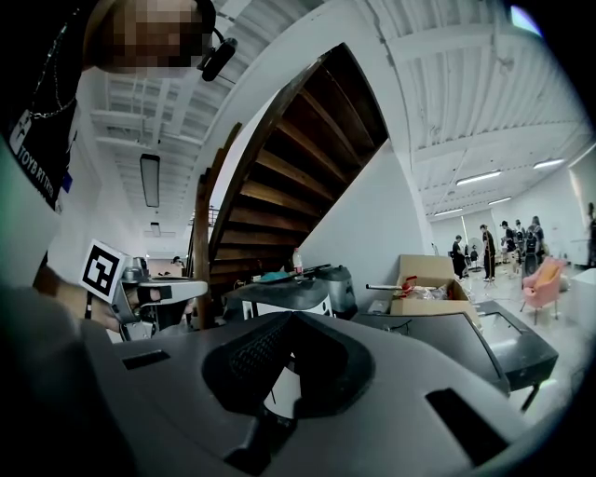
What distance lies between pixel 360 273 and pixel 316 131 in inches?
62.54

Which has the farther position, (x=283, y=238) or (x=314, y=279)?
(x=283, y=238)

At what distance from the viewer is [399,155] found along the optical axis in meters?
1.431

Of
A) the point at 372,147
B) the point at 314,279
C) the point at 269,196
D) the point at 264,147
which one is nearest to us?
the point at 314,279

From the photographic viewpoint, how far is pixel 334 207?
71.33 inches

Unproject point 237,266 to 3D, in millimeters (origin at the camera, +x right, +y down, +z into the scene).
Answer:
(-791, 357, 1824)

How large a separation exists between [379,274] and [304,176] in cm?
137.7

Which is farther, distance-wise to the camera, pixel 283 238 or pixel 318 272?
pixel 283 238

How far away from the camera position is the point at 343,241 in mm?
1755

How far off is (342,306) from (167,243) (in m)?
5.802

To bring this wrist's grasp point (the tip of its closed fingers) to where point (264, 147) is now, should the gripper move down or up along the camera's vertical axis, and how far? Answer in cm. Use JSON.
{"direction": "up", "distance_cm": 79.1}

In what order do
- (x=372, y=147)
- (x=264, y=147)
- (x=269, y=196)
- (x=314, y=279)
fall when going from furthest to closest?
(x=372, y=147), (x=269, y=196), (x=264, y=147), (x=314, y=279)

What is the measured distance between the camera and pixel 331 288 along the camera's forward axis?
123.0cm

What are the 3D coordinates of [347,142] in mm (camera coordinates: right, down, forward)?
(544, -1033, 1240)

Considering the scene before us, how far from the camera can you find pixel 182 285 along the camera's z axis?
16.6cm

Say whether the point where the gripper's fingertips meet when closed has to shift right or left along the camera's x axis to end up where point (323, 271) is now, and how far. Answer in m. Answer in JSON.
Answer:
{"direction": "right", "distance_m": 0.280}

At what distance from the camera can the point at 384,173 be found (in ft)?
4.720

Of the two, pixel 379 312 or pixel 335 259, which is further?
pixel 335 259

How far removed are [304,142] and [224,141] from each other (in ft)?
2.438

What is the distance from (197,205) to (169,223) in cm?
265.0

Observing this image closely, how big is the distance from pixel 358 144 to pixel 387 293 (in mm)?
1746

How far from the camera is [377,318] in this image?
63.6cm

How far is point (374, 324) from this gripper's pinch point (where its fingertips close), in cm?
70.8

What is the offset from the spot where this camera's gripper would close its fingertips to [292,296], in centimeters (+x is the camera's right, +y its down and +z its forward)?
(-0.7, 22.8, 57.1)

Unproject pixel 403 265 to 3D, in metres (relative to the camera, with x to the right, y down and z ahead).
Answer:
(1.135, 0.265, 1.253)

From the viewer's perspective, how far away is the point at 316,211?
5.930 feet

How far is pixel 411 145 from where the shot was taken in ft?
4.057
